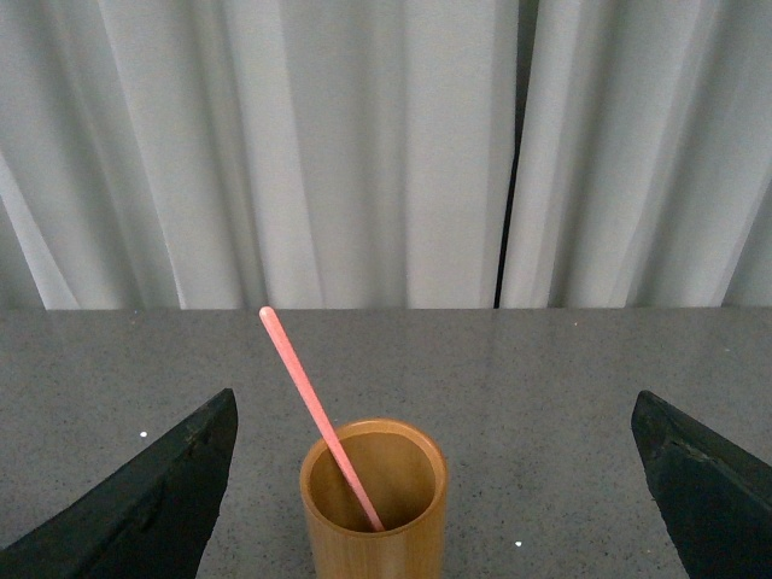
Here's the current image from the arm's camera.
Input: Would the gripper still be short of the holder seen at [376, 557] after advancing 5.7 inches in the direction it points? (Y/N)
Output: N
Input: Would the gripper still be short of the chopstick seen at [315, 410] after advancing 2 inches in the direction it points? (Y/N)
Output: Y
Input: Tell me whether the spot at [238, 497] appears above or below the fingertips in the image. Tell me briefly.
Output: The spot at [238, 497] appears below the fingertips in the image.
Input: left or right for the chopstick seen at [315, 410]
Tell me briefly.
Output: Going by the photo, left.
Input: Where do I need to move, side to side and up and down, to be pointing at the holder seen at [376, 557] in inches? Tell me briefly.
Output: About 0.5 inches left and 6.5 inches down.
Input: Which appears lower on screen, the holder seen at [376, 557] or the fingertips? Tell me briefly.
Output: In the photo, the holder seen at [376, 557] appears lower than the fingertips.
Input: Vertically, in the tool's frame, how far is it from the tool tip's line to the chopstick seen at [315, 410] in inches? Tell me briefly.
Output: About 5.0 inches down.
